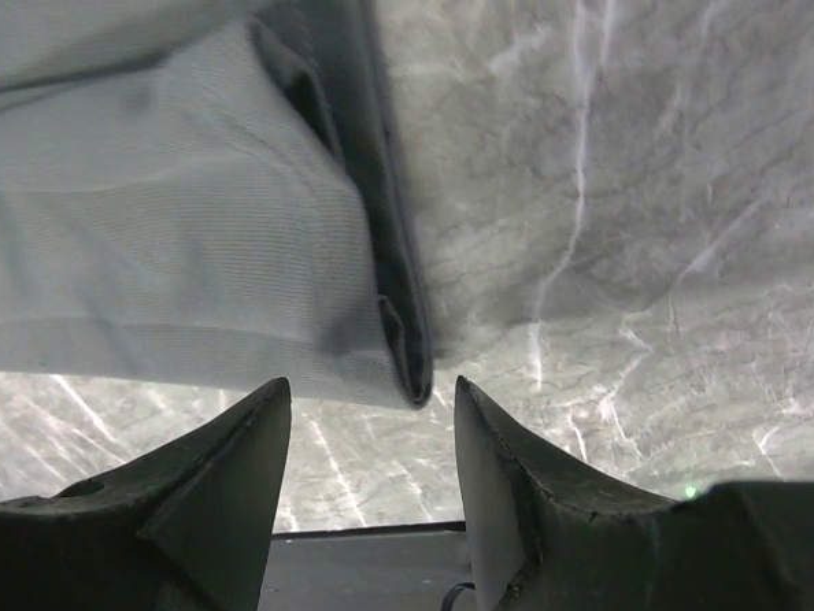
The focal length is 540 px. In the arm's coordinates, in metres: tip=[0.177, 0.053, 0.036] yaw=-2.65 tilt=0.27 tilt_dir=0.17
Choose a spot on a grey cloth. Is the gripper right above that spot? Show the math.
Grey cloth: at (151, 222)
Spot straight below the gripper: (386, 348)
Offset right in the picture: about -0.074 m
Offset up in the picture: about 0.028 m
Picture right, in the arm's axes = (cos(yaw), sin(yaw)) = (cos(-2.65), sin(-2.65)) = (-0.882, -0.472)
Picture up, in the arm's axes = (-sin(yaw), cos(yaw)) = (0.472, -0.882)
Move = offset right * picture right + offset up * picture up = -0.074 * (-0.882, -0.472) + 0.028 * (0.472, -0.882) = (0.078, 0.010) m
Goal = tip + move = (0.177, 0.053) + (0.078, 0.010) = (0.255, 0.063) m
Length of the move = sqrt(0.078^2 + 0.010^2) = 0.079 m
Lined up (within 0.02 m)? 0.079 >= 0.02, so no
